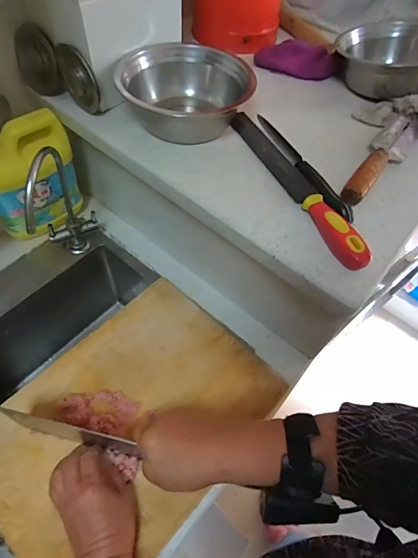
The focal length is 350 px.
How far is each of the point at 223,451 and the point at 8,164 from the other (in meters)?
0.48

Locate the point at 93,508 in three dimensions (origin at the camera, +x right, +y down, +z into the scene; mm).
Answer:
(-125, 248, 374)

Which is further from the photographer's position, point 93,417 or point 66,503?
point 93,417

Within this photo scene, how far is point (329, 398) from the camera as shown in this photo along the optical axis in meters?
1.77

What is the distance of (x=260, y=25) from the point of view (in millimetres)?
605

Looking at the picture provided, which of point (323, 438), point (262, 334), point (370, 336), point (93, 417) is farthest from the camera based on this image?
point (370, 336)

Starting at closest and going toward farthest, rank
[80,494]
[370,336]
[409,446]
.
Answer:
[409,446], [80,494], [370,336]

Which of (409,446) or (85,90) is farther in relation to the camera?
(85,90)

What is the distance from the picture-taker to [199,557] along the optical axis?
0.97 metres

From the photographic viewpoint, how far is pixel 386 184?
1.476 feet

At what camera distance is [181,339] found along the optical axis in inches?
20.94

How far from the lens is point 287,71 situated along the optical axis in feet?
1.91

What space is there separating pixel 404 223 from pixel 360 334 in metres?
1.31

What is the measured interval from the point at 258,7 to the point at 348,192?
1.342 feet

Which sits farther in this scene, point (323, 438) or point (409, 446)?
point (323, 438)

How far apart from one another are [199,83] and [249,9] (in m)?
0.23

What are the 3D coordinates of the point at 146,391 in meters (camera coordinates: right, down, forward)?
(-0.089, 0.160, 0.495)

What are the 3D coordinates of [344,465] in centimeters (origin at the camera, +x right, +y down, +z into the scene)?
(11.3, 15.4, 28.7)

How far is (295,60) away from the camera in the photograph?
56.3 cm

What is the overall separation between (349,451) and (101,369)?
1.155 feet

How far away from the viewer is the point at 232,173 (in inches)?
17.30

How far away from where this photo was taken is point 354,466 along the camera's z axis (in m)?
0.29

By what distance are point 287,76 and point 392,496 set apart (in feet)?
1.97
